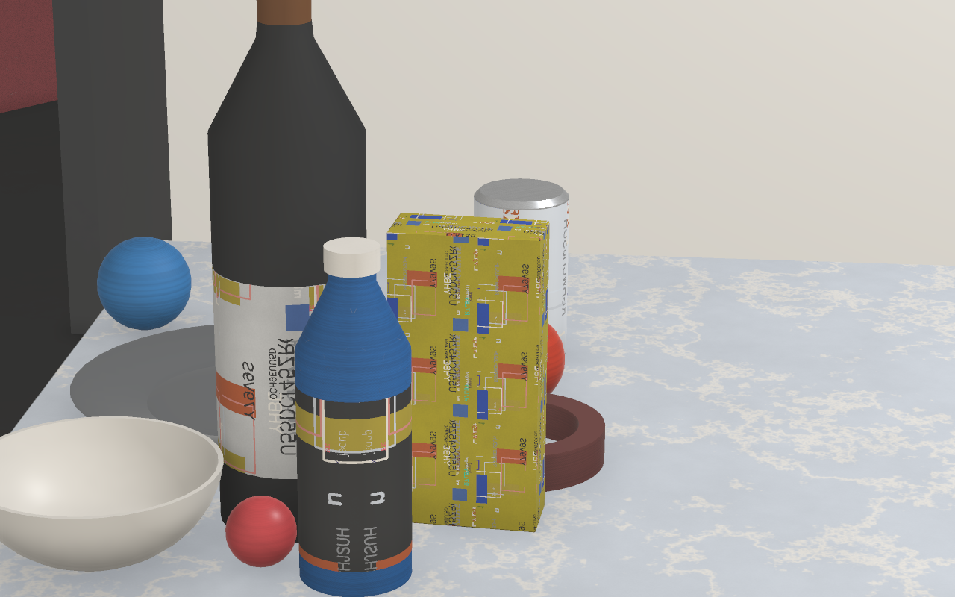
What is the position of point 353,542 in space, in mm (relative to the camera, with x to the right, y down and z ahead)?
(-67, 131, 1176)

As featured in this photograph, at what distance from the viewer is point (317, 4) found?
72.28 inches

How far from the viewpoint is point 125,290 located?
1.553 meters

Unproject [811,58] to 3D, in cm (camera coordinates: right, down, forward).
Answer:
(27.8, -20.0, 181.5)

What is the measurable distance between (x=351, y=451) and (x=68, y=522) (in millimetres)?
156

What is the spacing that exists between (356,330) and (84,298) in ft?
9.526

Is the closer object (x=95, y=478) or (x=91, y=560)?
(x=91, y=560)

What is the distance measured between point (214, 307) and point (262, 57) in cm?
14.9

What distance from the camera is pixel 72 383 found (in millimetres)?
1442

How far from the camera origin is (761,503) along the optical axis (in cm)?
130.8

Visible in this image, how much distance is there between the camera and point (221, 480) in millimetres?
1271

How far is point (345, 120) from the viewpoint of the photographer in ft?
3.929

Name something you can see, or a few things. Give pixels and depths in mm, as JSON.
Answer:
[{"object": "bowl", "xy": [102, 485], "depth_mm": 1289}, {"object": "box", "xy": [474, 365], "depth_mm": 1239}]

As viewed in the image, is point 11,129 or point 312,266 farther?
point 11,129

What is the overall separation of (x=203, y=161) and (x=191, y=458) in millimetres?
654

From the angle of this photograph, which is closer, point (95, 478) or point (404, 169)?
point (95, 478)

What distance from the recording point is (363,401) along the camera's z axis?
3.776ft

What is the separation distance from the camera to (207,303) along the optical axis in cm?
164.8
